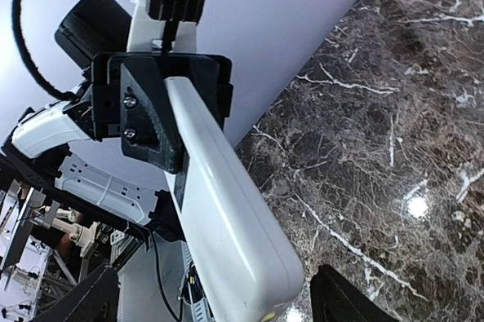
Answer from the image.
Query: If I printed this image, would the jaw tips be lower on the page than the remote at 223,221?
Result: Yes.
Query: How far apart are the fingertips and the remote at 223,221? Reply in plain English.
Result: The separation between the fingertips and the remote at 223,221 measures 2.9 centimetres.
